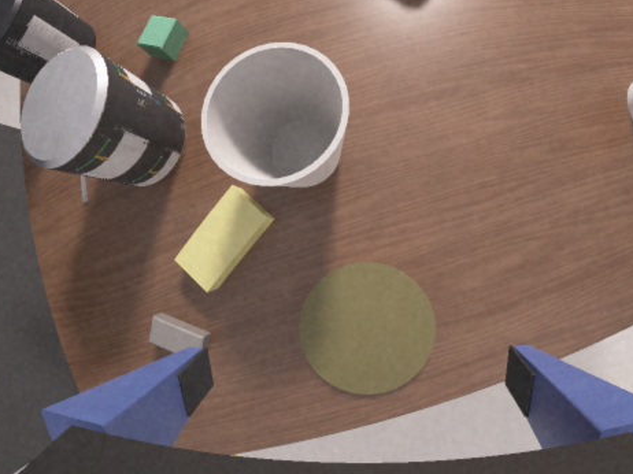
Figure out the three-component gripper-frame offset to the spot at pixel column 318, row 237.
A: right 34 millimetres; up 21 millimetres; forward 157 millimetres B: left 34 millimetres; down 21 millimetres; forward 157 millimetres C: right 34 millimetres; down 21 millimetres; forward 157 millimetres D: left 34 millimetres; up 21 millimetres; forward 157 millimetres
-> D
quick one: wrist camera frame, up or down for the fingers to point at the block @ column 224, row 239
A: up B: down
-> A
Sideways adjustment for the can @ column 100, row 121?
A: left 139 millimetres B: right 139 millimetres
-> A
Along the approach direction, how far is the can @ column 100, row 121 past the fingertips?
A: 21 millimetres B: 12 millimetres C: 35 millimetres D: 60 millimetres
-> D
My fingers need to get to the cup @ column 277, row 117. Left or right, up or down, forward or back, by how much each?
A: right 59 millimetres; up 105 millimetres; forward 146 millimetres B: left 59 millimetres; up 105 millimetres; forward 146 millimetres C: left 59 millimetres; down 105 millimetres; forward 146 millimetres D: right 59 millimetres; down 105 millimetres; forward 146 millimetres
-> B
